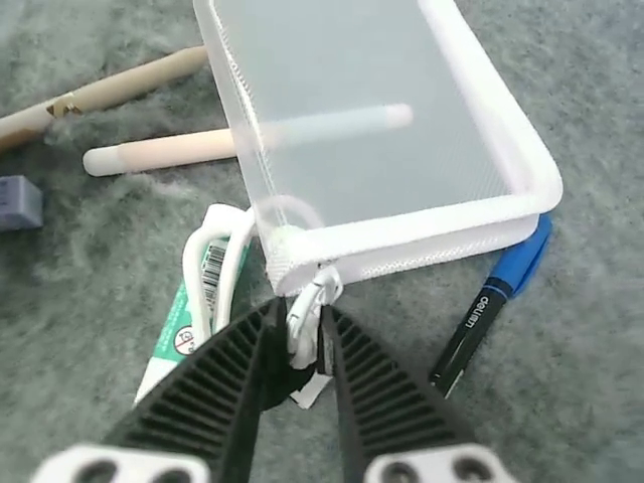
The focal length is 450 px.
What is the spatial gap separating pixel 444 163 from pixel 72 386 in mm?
174

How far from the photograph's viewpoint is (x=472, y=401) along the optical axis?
17.6 centimetres

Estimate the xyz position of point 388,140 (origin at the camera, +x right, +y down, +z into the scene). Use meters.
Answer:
(0.027, -0.047, 0.210)

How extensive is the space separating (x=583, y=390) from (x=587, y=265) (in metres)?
0.05

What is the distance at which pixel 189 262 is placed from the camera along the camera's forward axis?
166mm

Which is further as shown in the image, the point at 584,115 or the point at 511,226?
the point at 584,115

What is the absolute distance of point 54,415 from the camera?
161mm

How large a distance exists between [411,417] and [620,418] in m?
0.14

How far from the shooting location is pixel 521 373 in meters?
0.18

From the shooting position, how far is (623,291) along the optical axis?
198 millimetres

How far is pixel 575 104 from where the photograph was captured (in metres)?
0.24

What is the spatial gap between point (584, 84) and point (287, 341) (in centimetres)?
22.0

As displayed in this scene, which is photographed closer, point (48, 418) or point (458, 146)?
point (48, 418)

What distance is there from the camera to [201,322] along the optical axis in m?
0.16

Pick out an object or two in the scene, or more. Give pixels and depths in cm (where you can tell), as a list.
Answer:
- blue pen [493,297]: 18.5 cm
- pouch [504,131]
- green tube [181,322]: 17.1 cm

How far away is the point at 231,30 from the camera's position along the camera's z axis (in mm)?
221

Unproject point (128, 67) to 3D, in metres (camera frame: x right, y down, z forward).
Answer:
(-0.094, -0.081, 0.212)
